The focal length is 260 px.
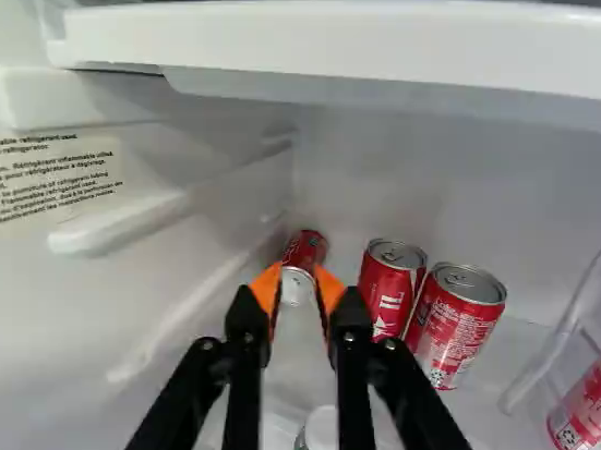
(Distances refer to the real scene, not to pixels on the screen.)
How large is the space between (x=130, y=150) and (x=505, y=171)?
1.175 feet

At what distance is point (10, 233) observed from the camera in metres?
0.09

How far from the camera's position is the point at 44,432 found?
0.11 m

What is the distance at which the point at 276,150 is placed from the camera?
0.30 m

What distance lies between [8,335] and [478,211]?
402 mm

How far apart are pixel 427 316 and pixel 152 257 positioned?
20.8 centimetres

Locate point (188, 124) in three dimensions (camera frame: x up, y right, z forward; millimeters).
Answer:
(62, -69, 163)

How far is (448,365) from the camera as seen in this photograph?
0.21 metres

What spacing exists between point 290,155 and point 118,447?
0.32 metres

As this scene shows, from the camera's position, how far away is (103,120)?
113mm

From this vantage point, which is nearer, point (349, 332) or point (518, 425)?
point (349, 332)

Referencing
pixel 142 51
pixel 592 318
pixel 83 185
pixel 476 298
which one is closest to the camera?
pixel 142 51

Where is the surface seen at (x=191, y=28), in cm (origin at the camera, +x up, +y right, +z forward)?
(5.3, -2.9, 7.1)

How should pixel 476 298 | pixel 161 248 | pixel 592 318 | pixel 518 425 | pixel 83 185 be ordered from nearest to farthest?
pixel 83 185
pixel 161 248
pixel 476 298
pixel 518 425
pixel 592 318

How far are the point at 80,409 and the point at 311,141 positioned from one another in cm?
33.6

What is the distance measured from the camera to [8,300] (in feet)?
0.31

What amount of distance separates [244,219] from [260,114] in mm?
101

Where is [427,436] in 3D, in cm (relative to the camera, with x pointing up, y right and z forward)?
(-6.7, 4.0, 7.9)

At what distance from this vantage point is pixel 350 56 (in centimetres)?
6.2

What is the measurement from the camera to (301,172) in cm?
37.6

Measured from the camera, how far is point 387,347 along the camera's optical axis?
0.12 metres

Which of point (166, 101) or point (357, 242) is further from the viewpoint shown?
point (357, 242)
